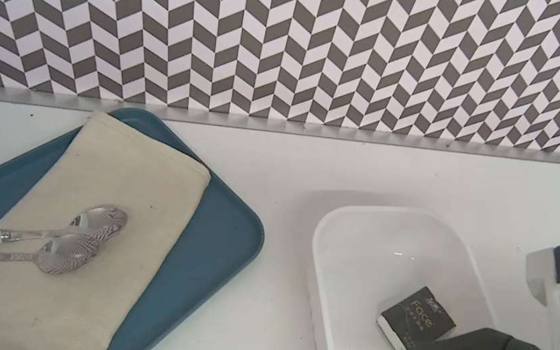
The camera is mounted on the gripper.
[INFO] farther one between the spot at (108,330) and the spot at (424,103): The spot at (424,103).
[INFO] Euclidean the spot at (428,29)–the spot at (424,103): 11 centimeters.
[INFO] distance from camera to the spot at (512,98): 60 centimeters.
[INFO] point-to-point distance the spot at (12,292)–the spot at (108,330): 9 centimeters.
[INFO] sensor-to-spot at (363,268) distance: 48 centimeters.
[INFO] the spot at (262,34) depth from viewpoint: 48 centimeters.
